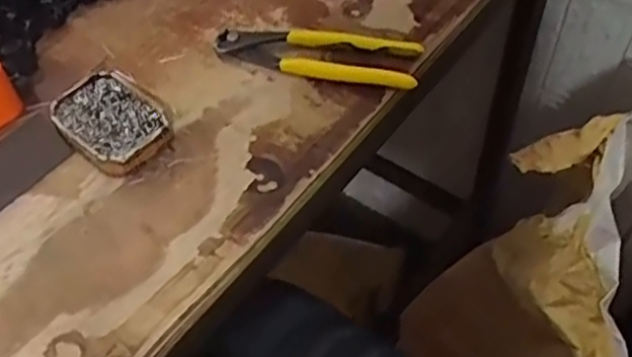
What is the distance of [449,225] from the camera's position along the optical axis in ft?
3.566

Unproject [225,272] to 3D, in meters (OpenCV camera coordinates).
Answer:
(-0.058, 0.060, 0.418)

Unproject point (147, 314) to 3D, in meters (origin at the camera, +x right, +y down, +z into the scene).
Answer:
(-0.105, 0.084, 0.404)

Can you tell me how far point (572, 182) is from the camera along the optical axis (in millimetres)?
621

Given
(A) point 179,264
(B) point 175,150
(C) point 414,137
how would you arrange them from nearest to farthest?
(A) point 179,264, (B) point 175,150, (C) point 414,137

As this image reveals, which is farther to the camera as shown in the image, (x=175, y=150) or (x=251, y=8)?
(x=251, y=8)

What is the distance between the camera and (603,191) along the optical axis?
0.480 metres

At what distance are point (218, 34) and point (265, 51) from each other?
0.046 m

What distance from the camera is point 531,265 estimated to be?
22.36 inches

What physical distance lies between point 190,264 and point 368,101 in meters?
0.179

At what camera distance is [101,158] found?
0.450 m

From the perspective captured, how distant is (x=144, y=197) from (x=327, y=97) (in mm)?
155

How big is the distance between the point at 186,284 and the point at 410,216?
2.464 ft

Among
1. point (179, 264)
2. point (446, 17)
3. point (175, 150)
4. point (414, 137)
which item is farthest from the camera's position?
point (414, 137)

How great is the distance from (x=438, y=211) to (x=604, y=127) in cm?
58.9

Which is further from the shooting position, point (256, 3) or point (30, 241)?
point (256, 3)

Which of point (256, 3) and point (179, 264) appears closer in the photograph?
point (179, 264)

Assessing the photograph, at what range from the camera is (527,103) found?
0.846 m

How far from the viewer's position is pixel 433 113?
3.147ft

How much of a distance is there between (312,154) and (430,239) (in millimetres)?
705

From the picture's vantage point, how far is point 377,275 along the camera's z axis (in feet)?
3.744

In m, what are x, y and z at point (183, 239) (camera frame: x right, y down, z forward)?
(-0.088, 0.041, 0.433)

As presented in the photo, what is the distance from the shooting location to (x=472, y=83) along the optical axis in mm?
882
